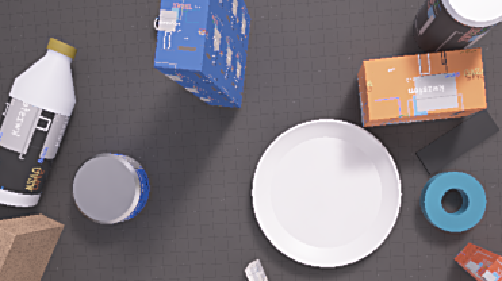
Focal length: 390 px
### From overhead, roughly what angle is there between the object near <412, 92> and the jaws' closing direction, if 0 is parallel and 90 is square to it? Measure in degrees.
5

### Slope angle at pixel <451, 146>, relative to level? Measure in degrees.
0

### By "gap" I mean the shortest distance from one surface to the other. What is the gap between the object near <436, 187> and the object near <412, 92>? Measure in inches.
2.6

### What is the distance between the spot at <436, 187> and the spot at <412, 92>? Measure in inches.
4.6

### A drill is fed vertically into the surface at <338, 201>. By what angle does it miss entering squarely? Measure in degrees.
0

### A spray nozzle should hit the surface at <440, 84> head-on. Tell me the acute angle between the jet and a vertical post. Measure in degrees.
0

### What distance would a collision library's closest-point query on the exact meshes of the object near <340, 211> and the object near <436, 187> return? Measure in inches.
1.1

